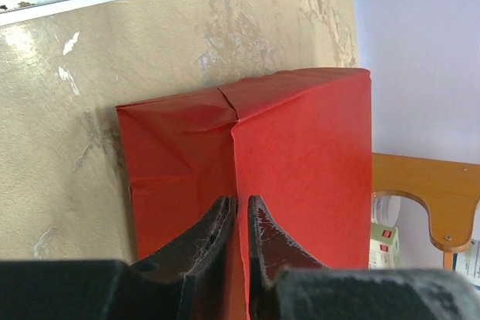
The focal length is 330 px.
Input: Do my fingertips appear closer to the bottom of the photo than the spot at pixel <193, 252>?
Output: No.
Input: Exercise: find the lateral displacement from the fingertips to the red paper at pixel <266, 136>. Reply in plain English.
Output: The left/right displacement of the red paper at pixel <266, 136> relative to the tool tip is 1.1 centimeters to the right.
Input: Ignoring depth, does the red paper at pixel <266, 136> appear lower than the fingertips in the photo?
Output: No.
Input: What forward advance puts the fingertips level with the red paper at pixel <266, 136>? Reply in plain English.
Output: In the pointing direction, the distance still to close between the jaws and the red paper at pixel <266, 136> is 3.7 centimeters.
